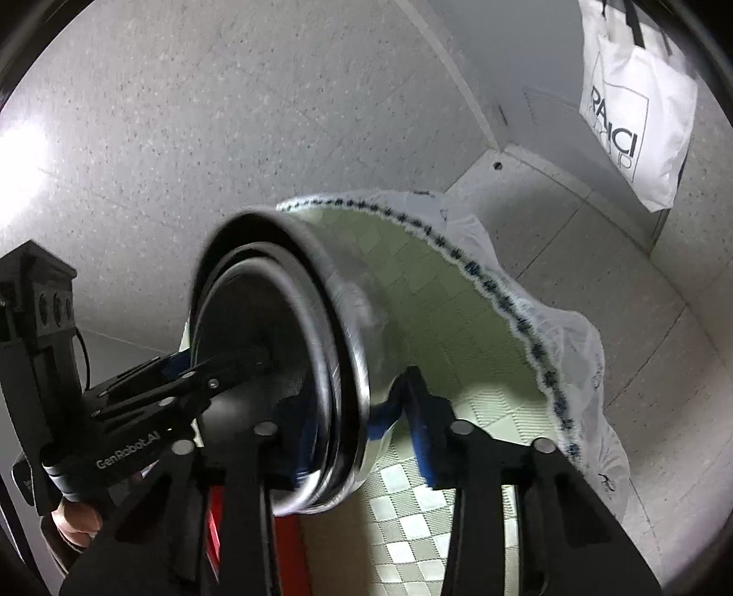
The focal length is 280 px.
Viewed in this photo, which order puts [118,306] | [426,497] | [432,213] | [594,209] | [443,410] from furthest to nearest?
[118,306] → [594,209] → [432,213] → [426,497] → [443,410]

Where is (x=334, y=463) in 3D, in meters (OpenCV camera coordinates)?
(-0.011, 0.062, 0.097)

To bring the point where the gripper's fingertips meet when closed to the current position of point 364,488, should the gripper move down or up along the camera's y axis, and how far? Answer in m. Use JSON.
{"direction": "down", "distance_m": 0.074}

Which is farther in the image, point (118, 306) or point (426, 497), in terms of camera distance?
point (118, 306)

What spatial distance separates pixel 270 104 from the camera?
0.691m

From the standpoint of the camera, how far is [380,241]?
0.570 ft

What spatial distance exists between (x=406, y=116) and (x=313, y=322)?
1085mm

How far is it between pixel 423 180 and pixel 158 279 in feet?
3.918

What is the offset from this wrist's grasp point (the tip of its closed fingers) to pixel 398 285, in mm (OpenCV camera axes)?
(19, -46, 29)

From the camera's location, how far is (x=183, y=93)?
532 mm

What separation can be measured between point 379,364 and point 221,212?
0.988 m

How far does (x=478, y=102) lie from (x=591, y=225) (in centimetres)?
68.0

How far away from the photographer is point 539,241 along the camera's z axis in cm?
90.4

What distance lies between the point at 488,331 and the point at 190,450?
12.5 cm

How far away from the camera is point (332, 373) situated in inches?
3.77

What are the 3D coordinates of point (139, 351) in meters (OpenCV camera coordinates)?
(-1.068, 0.234, 1.039)

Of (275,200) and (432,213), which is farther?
(275,200)

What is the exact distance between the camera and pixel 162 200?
73.5 centimetres

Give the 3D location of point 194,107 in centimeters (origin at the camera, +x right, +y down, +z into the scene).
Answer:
(-50.3, -58.4, 58.2)

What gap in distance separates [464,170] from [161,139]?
1267 millimetres

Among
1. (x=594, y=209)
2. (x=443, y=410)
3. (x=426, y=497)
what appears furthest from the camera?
(x=594, y=209)

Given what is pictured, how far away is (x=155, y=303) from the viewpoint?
97.4cm

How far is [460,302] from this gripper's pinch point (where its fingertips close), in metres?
0.059

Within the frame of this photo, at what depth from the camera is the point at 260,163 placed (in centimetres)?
82.5

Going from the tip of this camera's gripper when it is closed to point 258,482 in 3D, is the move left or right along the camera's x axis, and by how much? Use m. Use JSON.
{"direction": "left", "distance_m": 0.027}

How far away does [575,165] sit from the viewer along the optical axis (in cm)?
75.5
